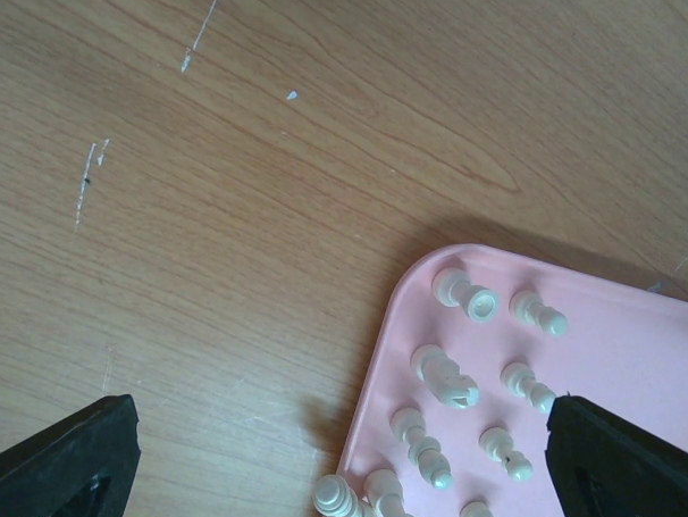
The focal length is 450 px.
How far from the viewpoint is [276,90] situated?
0.171 meters

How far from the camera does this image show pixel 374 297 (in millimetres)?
198

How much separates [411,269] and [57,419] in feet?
0.521

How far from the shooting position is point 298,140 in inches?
6.96

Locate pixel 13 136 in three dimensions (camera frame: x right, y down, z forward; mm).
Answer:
(-117, -43, 155)

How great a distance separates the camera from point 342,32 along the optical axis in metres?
0.172

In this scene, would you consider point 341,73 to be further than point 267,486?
No

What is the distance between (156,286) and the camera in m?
0.177

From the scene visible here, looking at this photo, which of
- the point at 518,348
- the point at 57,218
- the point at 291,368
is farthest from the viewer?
the point at 518,348

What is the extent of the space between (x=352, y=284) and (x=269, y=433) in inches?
3.09

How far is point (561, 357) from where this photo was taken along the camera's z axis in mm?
224

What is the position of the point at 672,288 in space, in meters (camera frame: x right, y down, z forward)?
(0.173, 0.016, 0.233)

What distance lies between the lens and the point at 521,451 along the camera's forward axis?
232mm

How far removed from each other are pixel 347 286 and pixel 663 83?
17.4 cm

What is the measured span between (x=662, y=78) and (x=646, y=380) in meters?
0.154

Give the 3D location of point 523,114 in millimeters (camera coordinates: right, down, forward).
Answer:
(79, -63, 195)

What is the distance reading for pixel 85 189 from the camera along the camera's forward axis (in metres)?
0.164

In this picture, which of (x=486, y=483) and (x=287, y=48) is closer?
(x=287, y=48)

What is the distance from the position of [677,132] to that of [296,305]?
0.199m

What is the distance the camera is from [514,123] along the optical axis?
7.66 inches

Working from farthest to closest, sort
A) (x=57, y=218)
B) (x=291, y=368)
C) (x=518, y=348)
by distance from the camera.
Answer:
(x=518, y=348), (x=291, y=368), (x=57, y=218)
